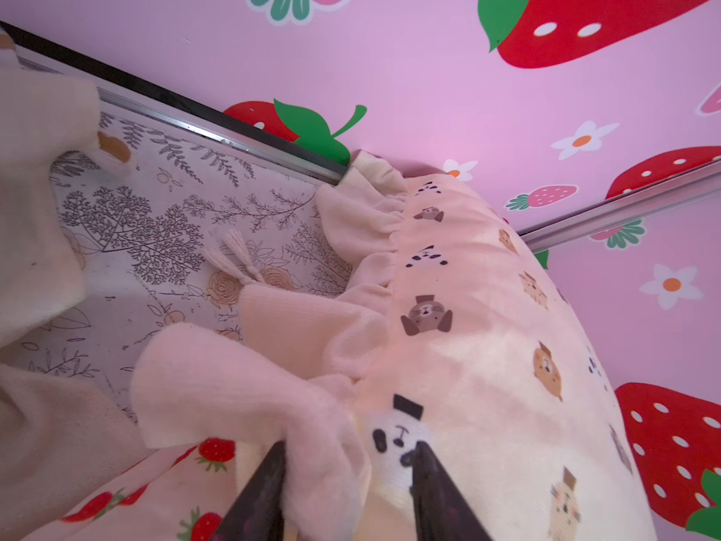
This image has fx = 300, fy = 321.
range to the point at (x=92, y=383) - 16.8 centimeters
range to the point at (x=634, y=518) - 17.2 centimeters
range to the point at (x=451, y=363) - 15.5 centimeters
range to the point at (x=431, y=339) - 16.6 centimeters
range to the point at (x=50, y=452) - 14.7 centimeters
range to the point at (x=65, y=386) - 15.8 centimeters
